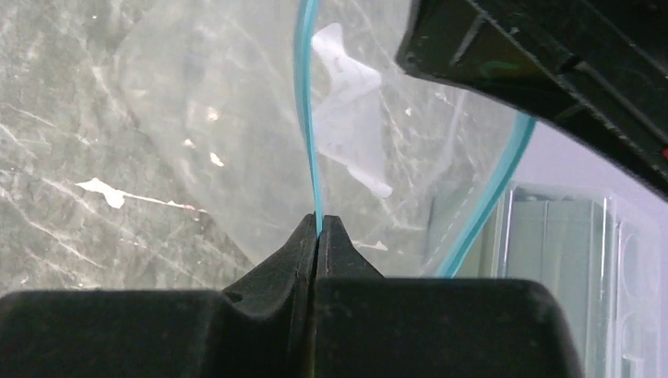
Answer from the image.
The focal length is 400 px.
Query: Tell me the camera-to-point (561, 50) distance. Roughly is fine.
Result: 95 mm
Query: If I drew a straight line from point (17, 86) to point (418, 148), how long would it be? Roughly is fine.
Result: 412 mm
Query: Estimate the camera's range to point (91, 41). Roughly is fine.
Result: 295 mm
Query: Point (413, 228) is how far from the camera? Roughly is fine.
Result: 509 mm
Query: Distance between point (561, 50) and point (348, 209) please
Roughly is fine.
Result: 358 mm
